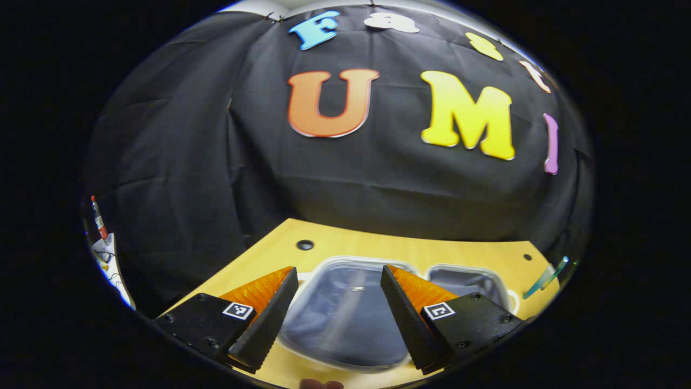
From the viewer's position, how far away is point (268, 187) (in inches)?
23.19

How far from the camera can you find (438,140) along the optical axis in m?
0.419

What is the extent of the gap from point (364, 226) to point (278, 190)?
13.00 inches

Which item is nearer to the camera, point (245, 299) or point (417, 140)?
point (245, 299)

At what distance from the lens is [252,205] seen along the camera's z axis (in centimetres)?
60.8

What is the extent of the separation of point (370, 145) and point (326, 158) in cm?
13.8

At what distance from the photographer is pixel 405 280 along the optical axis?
110 millimetres

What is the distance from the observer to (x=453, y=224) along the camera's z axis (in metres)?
0.486

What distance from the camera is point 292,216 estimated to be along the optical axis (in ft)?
2.022

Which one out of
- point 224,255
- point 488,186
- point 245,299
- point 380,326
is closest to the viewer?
point 245,299

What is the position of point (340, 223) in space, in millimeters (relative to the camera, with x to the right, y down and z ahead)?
(-13, 101, 578)

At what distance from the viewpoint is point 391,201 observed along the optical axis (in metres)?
0.513

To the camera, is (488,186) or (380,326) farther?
(488,186)

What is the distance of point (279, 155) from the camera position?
21.03 inches

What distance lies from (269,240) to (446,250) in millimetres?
532

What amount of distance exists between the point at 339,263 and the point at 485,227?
538 mm

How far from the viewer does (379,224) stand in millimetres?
547

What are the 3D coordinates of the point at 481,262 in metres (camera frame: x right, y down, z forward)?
(0.419, 0.224, 0.367)

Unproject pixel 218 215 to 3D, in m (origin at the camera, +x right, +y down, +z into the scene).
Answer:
(-0.477, 0.078, 0.527)

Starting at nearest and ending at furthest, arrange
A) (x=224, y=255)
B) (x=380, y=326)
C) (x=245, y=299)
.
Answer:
(x=245, y=299) → (x=380, y=326) → (x=224, y=255)

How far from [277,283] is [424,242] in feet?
1.647

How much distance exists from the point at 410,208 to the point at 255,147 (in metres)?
0.563

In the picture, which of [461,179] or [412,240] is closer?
[461,179]
